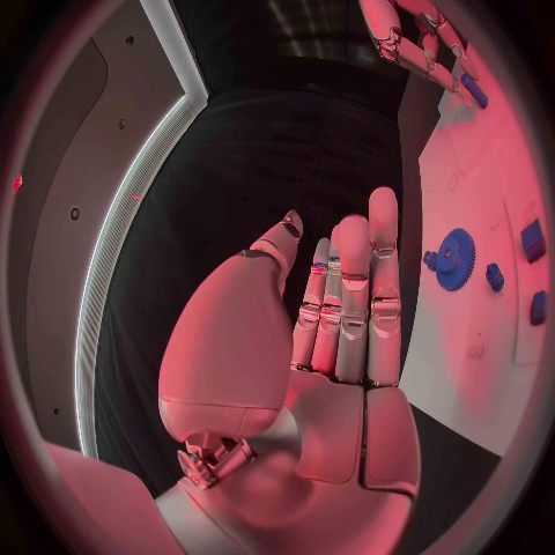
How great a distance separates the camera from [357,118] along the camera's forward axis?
685 mm

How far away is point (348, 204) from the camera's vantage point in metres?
0.588

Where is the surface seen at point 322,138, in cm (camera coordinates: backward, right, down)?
(-68.9, 22.2, -58.9)

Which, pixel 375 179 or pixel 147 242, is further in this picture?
pixel 147 242

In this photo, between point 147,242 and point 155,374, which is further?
point 147,242

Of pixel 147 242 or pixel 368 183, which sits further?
pixel 147 242

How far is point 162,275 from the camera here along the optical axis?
0.701 metres

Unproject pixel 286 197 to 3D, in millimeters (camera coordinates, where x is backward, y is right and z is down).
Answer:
(-649, 28, -280)

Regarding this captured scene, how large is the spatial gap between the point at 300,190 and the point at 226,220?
352 millimetres

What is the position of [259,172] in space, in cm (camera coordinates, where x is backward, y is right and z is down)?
(-71.1, -10.0, -41.6)

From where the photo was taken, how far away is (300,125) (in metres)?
0.738

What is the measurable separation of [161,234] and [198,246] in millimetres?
347

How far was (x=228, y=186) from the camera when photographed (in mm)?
734

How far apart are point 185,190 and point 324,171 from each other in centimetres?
80.5

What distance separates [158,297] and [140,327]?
8.20 inches

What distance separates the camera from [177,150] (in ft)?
3.231

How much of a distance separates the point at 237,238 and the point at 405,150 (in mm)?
649

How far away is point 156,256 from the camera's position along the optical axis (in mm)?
743

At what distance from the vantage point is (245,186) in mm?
708

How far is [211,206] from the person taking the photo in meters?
0.729

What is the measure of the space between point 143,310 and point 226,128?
3.531ft
